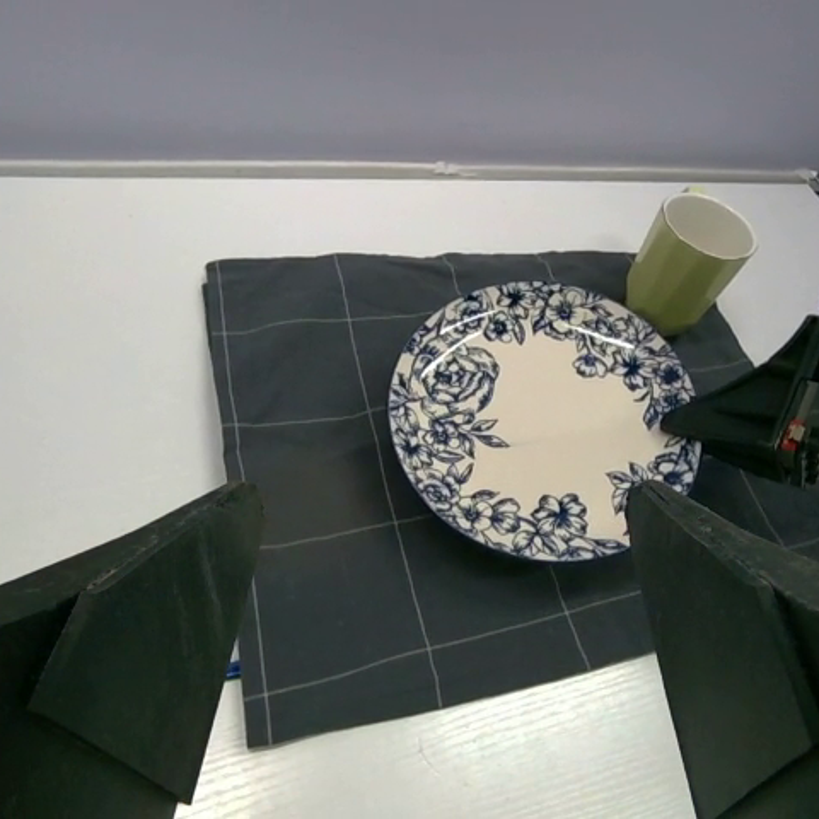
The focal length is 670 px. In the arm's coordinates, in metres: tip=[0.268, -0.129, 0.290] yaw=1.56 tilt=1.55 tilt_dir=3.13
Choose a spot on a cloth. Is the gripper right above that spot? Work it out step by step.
Cloth: at (384, 618)
Spot straight below the gripper: (346, 751)
Gap right in the picture ~ 0.015 m
Gap up in the picture ~ 0.074 m
Picture right, in the arm's axes = (cos(yaw), sin(yaw)) = (cos(1.56), sin(1.56)) = (0.011, 1.000)
Picture up, in the arm's axes = (-sin(yaw), cos(yaw)) = (-1.000, 0.011)
Move = gap right * picture right + gap up * picture up = 0.015 * (0.011, 1.000) + 0.074 * (-1.000, 0.011) = (-0.074, 0.016) m
Goal = tip + move = (0.268, -0.129) + (-0.074, 0.016) = (0.194, -0.113) m
Distance to move = sqrt((-0.074)**2 + 0.016**2) = 0.076 m
Lined up (within 0.02 m)? 0.076 >= 0.02, so no
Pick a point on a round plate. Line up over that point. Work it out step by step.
Round plate: at (531, 391)
Spot straight below the gripper: (346, 751)
Gap right in the picture ~ 0.105 m
Gap up in the picture ~ 0.240 m
Picture right, in the arm's axes = (cos(yaw), sin(yaw)) = (cos(1.56), sin(1.56)) = (0.011, 1.000)
Picture up, in the arm's axes = (-sin(yaw), cos(yaw)) = (-1.000, 0.011)
Move = gap right * picture right + gap up * picture up = 0.105 * (0.011, 1.000) + 0.240 * (-1.000, 0.011) = (-0.239, 0.108) m
Goal = tip + move = (0.268, -0.129) + (-0.239, 0.108) = (0.029, -0.021) m
Distance to move = sqrt((-0.239)**2 + 0.108**2) = 0.262 m
Already lined up (within 0.02 m)? 0.262 >= 0.02, so no
